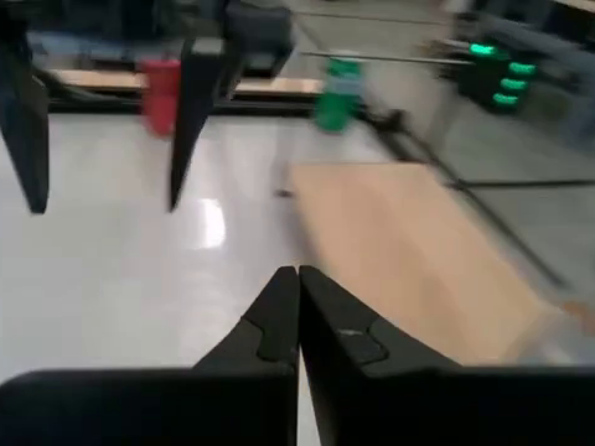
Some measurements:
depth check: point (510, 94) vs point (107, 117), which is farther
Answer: Point (510, 94)
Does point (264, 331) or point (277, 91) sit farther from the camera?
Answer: Point (277, 91)
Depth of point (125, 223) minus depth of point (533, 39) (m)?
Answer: -2.641 m
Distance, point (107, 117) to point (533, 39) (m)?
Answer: 3.399 m
